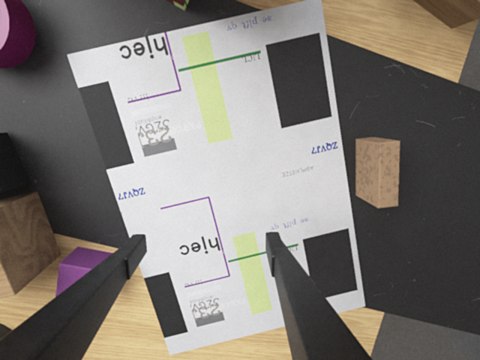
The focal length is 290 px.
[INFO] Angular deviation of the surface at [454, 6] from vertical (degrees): 0
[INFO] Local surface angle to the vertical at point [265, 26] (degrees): 90
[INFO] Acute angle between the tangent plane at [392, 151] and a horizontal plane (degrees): 0
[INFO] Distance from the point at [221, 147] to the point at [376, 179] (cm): 13.2
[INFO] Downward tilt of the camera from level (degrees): 77
